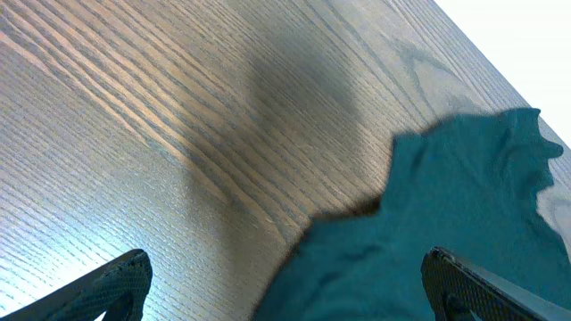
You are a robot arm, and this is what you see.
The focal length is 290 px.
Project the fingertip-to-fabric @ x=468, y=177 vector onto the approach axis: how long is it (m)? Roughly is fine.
roughly 0.23 m
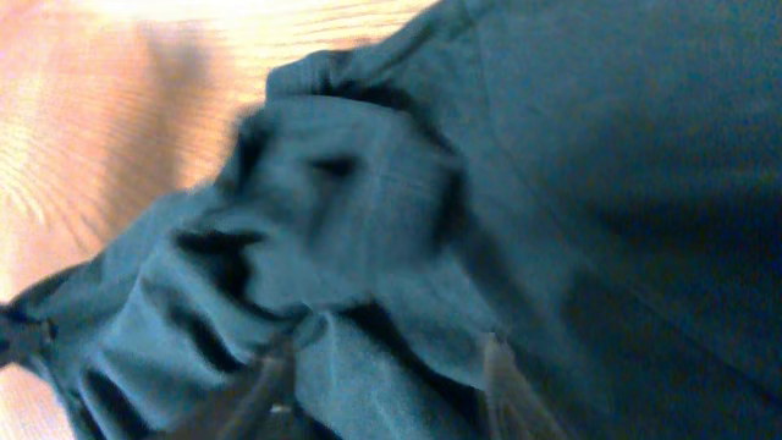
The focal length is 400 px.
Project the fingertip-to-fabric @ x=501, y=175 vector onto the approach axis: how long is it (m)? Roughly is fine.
roughly 0.05 m
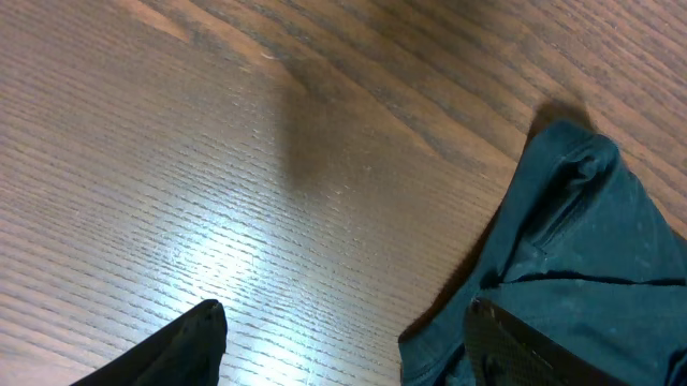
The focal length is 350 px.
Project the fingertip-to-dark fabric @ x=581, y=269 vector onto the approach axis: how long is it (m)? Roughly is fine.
roughly 0.10 m
